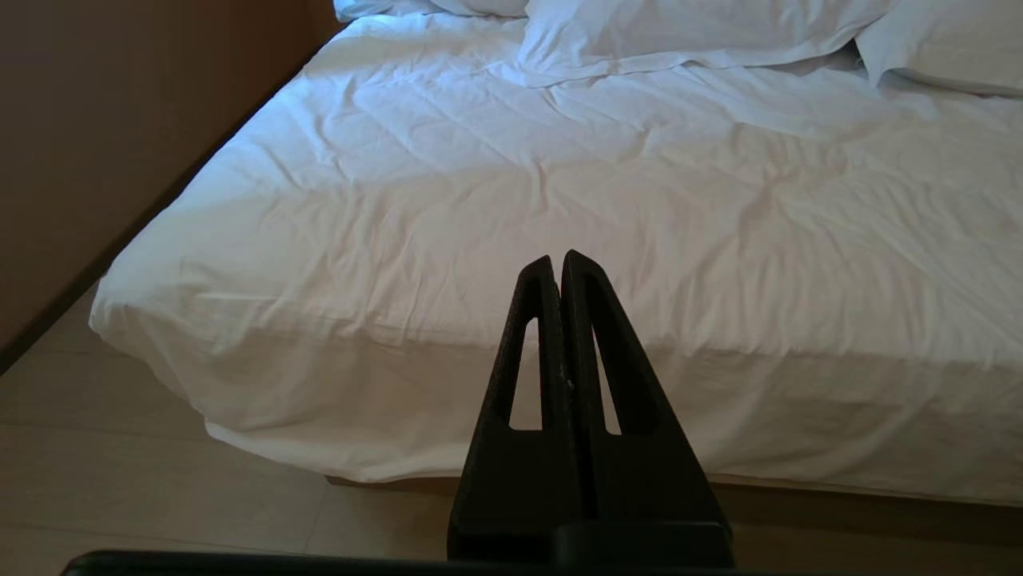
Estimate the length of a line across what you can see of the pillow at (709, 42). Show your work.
Actual size ~ 61.5 cm
Opposite edges: (523, 42), (846, 42)
Apparent size = 846 - 523 = 323 px
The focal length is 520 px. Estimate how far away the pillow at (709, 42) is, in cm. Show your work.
Depth = focal length * actual size / apparent size = 520 * 61.5 / 323 = 99.0 cm
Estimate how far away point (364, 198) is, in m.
0.702
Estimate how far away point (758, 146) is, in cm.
78.2
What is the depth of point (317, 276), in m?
0.610
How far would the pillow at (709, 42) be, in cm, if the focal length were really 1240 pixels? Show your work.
Depth = focal length * actual size / apparent size = 1240 * 61.5 / 323 = 236.1 cm
